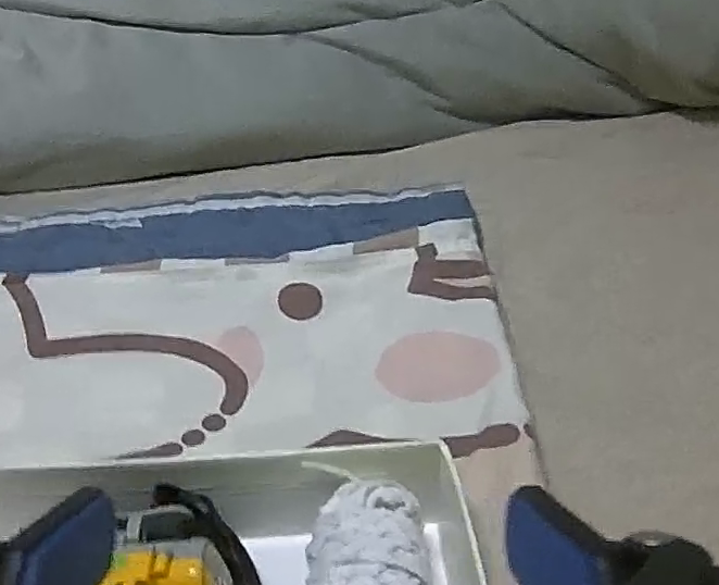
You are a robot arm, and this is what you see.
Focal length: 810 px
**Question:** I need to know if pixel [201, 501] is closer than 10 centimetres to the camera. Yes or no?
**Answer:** No

